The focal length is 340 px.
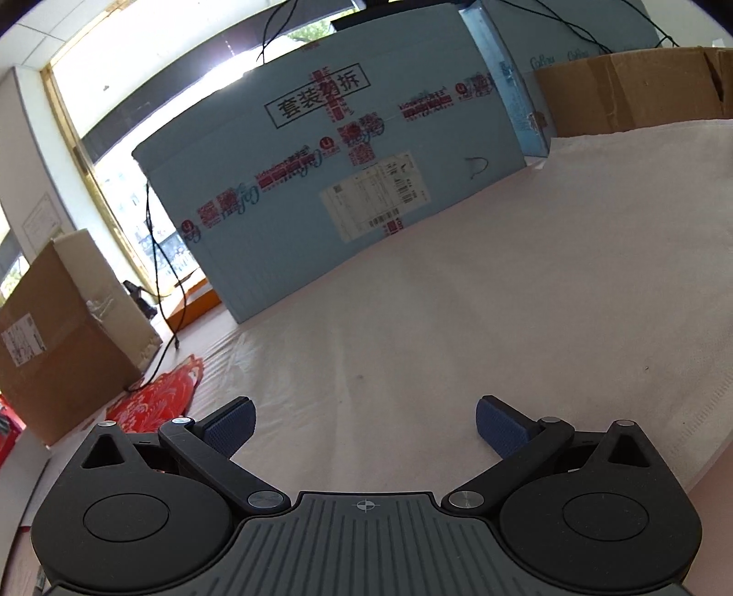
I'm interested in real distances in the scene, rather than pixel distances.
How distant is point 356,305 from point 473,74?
1.176ft

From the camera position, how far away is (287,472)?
18.0 cm

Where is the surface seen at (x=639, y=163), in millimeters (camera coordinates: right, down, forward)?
(335, -187, 289)

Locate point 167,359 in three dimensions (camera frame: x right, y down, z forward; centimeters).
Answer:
(-32.8, 7.0, 49.0)

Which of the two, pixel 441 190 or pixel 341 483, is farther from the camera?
pixel 441 190

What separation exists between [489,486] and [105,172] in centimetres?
260.9

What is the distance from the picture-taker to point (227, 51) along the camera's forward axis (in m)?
1.858

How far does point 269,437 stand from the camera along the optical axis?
215mm

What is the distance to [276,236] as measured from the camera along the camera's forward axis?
1.325ft

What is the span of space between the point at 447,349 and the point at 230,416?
0.139 meters

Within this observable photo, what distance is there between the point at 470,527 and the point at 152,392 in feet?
1.481

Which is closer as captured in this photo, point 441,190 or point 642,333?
point 642,333

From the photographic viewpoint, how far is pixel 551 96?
371mm

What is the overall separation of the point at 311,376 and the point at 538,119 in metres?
0.481

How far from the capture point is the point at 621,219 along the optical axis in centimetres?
22.4

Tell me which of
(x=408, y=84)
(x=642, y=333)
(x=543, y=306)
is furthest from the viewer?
(x=408, y=84)

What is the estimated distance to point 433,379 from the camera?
0.192 metres

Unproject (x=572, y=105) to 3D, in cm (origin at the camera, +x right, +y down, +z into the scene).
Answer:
(28.1, -28.8, 33.9)

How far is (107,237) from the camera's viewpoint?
1637 mm

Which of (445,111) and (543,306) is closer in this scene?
(543,306)

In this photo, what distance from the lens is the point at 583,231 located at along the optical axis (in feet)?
0.783

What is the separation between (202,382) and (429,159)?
386mm

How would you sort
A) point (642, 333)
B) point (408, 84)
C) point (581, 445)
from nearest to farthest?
point (581, 445), point (642, 333), point (408, 84)
